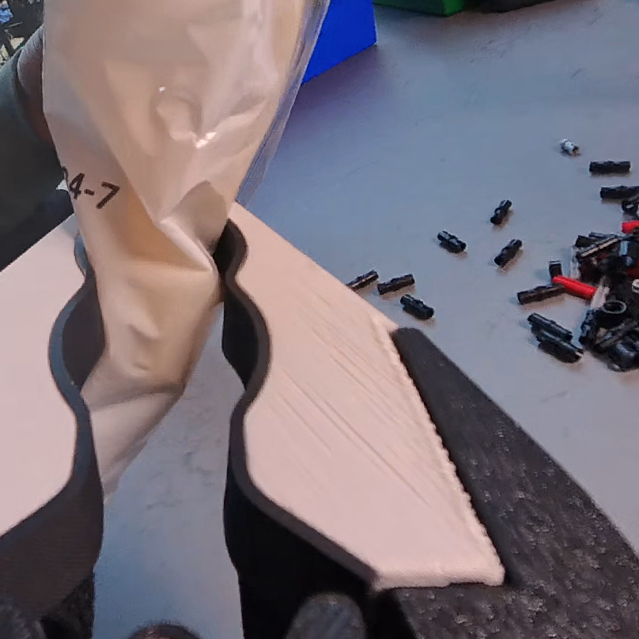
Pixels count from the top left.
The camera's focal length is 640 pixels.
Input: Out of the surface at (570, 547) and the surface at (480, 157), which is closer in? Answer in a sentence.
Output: That's the surface at (570, 547).
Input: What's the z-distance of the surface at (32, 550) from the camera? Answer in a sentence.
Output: It's 6.4 centimeters away.
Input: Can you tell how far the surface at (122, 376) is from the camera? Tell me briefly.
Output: Looks like 11.1 centimeters.
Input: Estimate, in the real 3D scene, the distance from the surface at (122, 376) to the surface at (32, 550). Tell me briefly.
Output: Approximately 5.0 centimeters.
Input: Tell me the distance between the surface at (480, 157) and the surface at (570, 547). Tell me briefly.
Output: About 33.9 centimeters apart.
